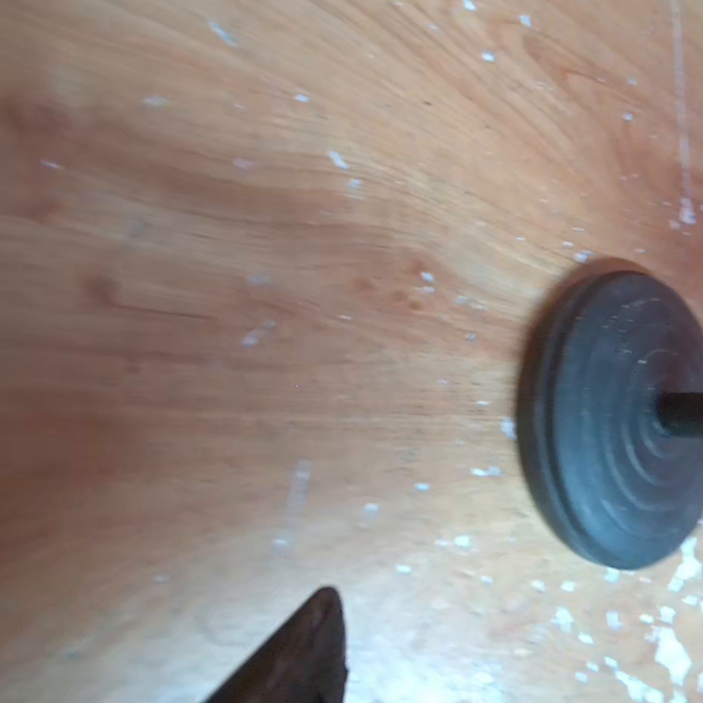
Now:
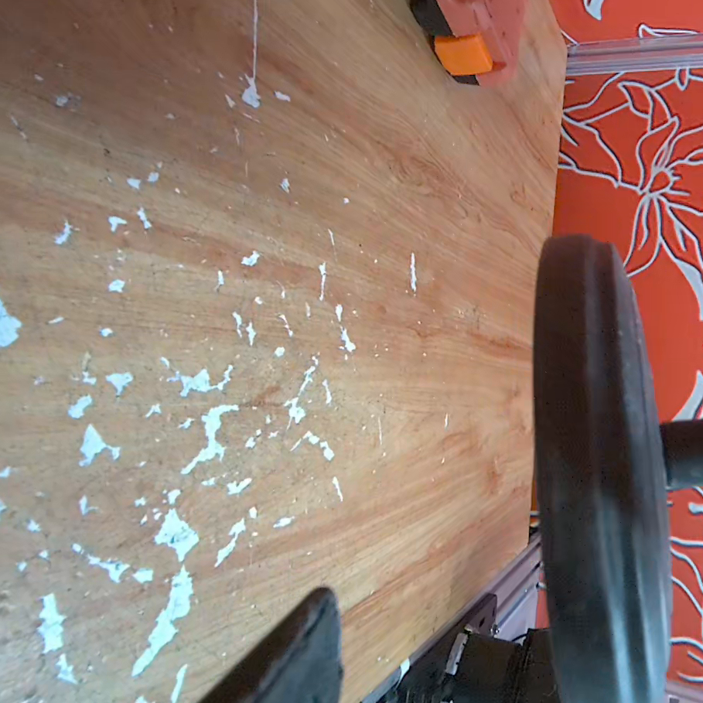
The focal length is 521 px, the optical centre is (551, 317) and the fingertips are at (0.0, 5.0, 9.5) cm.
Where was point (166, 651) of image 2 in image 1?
out of view
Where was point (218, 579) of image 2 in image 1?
out of view
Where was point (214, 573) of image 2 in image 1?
out of view
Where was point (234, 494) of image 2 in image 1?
out of view
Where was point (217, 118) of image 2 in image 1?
[668, 243]
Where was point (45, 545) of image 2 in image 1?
[591, 657]
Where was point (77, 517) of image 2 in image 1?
[609, 631]
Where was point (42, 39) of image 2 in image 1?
[568, 212]
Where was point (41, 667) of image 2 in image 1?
out of view
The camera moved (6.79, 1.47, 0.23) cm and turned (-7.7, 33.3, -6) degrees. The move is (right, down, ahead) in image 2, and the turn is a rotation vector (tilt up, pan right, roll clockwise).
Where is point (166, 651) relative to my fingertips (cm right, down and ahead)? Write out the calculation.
Same point in image 1: out of view, so can't triangulate
Estimated depth ≈ 23.0 cm
Right of the camera ≈ -17.1 cm
Down from the camera ≈ 13.9 cm
From the fingertips = (right, down, depth) - fingertips = (-17.1, 13.9, 23.0) - (0.0, 5.0, 9.5) = (-17.1, 8.9, 13.5) cm
Between the fingers? no
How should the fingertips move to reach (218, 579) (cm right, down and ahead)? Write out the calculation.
Same point in image 1: out of view, so can't triangulate
Estimated depth ≈ 25.5 cm
Right of the camera ≈ -16.4 cm
Down from the camera ≈ 12.1 cm
From the fingertips = (right, down, depth) - fingertips = (-16.4, 12.1, 25.5) - (0.0, 5.0, 9.5) = (-16.4, 7.1, 16.0) cm
Between the fingers? no
